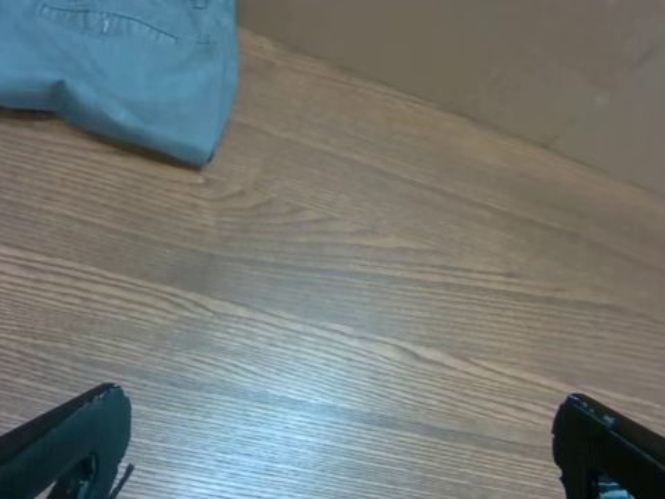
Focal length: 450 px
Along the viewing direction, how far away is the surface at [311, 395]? ~37.2 cm
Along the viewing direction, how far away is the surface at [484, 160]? ~61.3 cm
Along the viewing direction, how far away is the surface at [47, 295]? ~34.3 cm
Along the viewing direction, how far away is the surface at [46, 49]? ~39.6 cm
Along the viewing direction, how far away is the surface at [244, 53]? ~55.2 cm
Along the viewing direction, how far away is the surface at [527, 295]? ~51.3 cm
